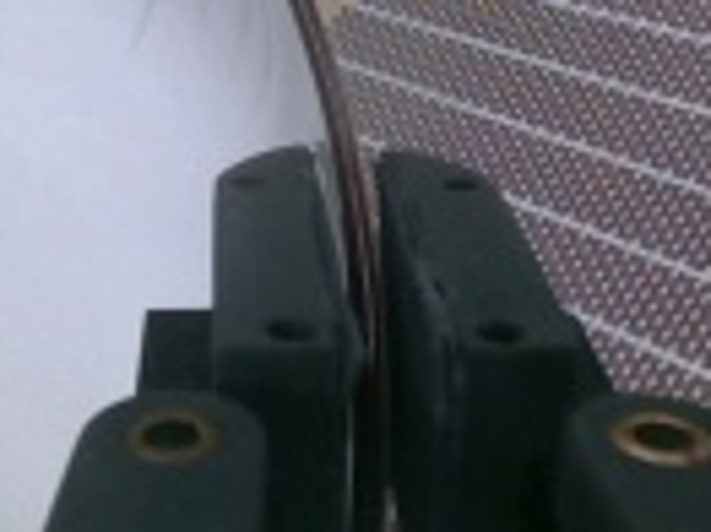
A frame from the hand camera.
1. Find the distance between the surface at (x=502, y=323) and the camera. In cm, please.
8.1 centimeters
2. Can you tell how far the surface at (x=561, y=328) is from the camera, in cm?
8.0 centimeters
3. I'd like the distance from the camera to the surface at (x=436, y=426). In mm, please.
80 millimeters
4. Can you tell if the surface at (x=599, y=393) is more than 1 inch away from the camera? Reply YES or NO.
YES
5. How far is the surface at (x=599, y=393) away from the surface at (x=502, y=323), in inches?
0.3 inches
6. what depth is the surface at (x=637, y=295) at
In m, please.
0.171 meters
